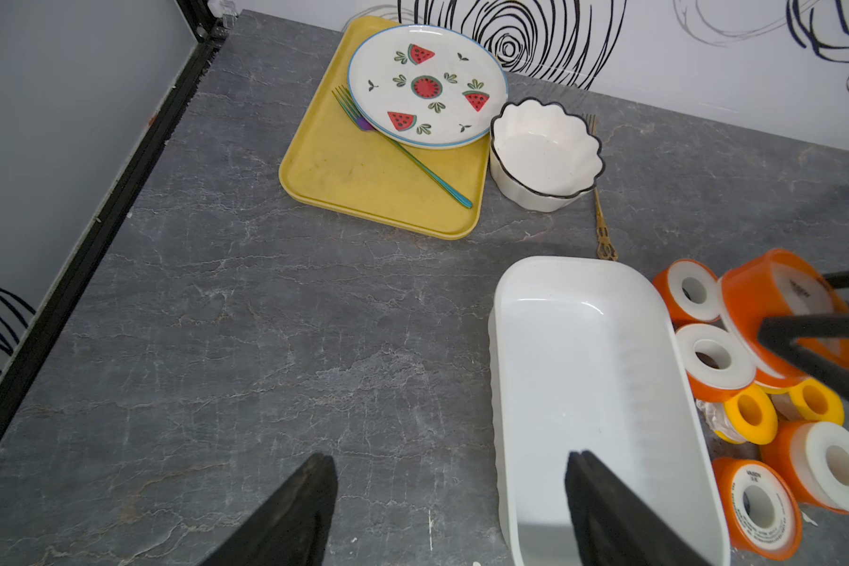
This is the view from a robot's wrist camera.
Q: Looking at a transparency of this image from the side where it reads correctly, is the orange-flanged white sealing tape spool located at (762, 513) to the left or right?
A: right
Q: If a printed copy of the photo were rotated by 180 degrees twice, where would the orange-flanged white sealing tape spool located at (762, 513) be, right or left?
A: right
